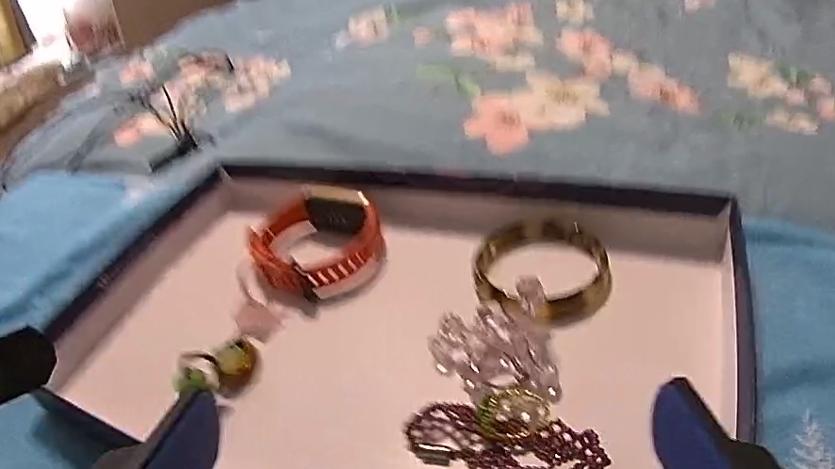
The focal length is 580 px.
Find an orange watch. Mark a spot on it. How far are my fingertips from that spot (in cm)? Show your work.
Where the fingertips would meet: pixel (437, 395), depth ≈ 12.9 cm
Orange watch: pixel (333, 210), depth ≈ 30.1 cm
Forward = object depth - fingertip depth = 30.1 - 12.9 = 17.2 cm
Right of the fingertips ≈ -5.3 cm
Down from the fingertips ≈ -5.0 cm
Straight-line distance = √(forward² + right² + down²) = √(17.2² + (-5.3)² + (-5.0)²) = 18.7 cm
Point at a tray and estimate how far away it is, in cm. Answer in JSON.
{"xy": [317, 453], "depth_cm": 20.1}
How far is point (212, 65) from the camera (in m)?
1.004
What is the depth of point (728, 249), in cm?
24.0
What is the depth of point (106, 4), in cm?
208.4
